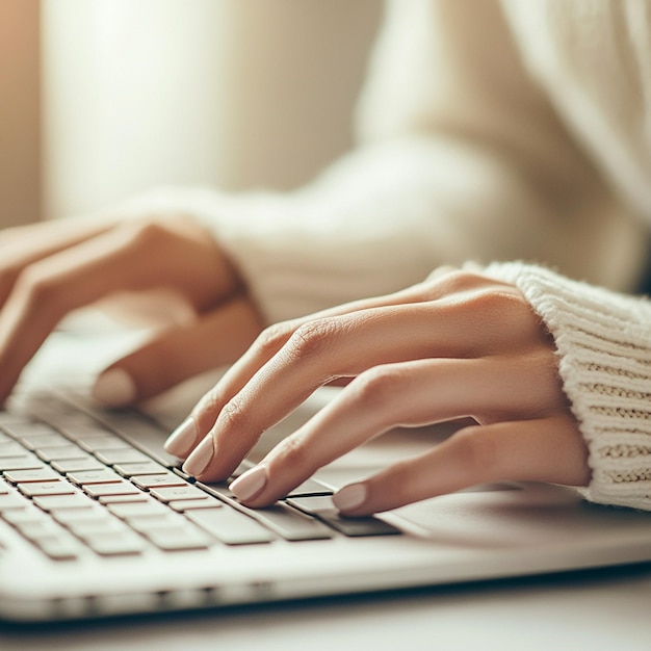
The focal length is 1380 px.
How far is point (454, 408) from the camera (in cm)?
37.5
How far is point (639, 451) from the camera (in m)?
0.377
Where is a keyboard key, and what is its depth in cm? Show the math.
Pixel: (281, 519)
Endpoints: (209, 489), (331, 537)
Apparent size = √((331 - 209)² + (537 - 489)²) = 131 px
Physical size ≈ 3.3 cm
Depth = focal length · physical size / apparent size = 1380 · 3.3 / 131 = 34.8 cm
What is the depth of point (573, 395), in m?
0.376
